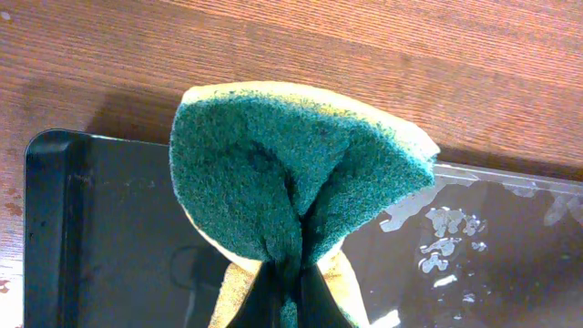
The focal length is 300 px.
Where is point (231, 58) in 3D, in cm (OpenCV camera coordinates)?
(-5.4, -9.4, 26.2)

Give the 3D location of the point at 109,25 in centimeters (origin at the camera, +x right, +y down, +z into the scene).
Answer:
(-15.5, -11.9, 24.8)

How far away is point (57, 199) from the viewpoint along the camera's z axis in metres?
0.255

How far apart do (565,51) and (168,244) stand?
433 mm

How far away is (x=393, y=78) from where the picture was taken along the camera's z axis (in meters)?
0.279

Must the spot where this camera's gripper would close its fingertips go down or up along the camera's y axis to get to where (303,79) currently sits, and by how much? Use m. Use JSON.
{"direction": "up", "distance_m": 0.112}

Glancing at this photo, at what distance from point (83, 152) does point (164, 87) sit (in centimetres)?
9.3

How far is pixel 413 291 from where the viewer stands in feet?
1.044

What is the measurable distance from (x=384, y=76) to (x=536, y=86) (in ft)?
0.523

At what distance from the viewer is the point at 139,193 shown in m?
0.273

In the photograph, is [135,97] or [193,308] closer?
[135,97]

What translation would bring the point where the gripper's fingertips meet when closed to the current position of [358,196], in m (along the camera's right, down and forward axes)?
(0.020, -0.024, -0.008)

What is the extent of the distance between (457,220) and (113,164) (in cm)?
34.3

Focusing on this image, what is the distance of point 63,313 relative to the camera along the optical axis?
28.2 cm

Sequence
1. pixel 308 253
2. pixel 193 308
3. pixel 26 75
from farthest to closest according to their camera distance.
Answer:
pixel 193 308 > pixel 26 75 > pixel 308 253

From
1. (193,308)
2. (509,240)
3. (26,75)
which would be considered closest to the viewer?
(26,75)

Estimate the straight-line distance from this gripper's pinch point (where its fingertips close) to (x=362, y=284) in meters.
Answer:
0.246

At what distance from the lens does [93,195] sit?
0.269 meters

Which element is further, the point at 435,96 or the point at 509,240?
the point at 509,240

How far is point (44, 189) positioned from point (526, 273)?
486mm

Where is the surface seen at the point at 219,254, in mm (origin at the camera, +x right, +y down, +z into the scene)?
(-71, 88, 291)

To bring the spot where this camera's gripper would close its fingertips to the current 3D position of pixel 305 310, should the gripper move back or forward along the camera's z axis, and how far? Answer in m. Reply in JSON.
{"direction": "back", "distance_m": 0.034}

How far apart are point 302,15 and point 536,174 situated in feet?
0.959

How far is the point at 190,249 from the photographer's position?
0.287m

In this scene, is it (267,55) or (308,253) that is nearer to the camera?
(308,253)

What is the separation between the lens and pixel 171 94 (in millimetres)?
263

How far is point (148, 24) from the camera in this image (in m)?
0.250
